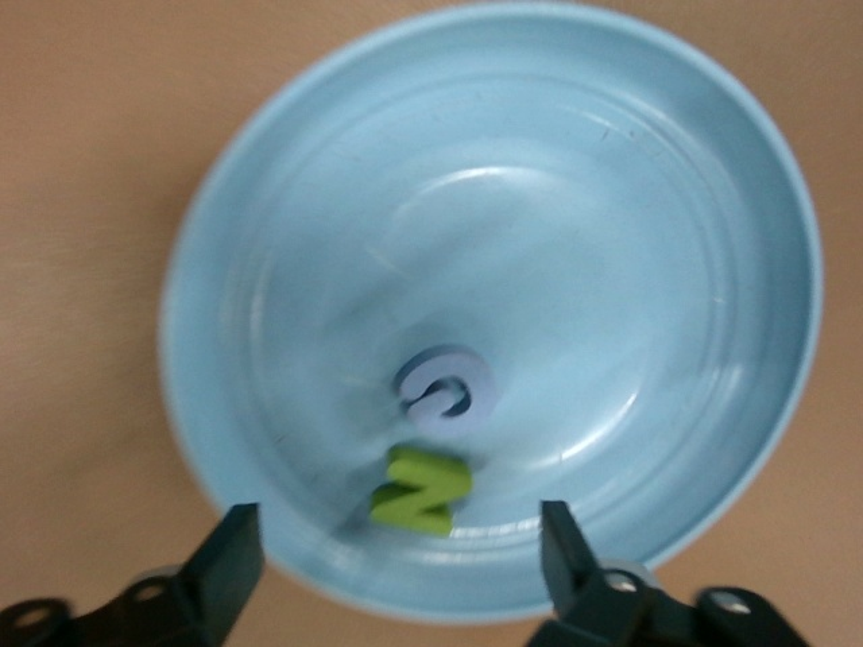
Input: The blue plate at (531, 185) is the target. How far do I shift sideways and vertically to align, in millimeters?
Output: Jog 40 mm to the right and 102 mm up.
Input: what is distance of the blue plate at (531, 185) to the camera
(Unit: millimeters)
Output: I'd estimate 157 mm.
